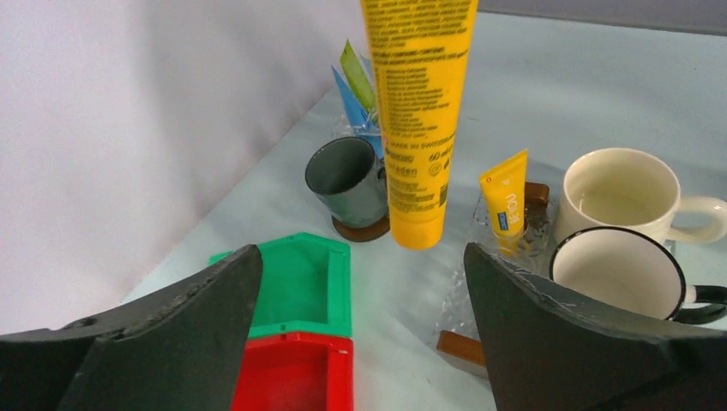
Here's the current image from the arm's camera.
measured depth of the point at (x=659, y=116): 45.2 centimetres.
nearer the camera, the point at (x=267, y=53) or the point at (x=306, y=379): The point at (x=306, y=379).
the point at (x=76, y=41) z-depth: 46.7 centimetres.
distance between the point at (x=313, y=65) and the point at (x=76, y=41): 36.6 centimetres.
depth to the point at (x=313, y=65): 70.8 centimetres.
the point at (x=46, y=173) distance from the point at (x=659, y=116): 80.3 centimetres.
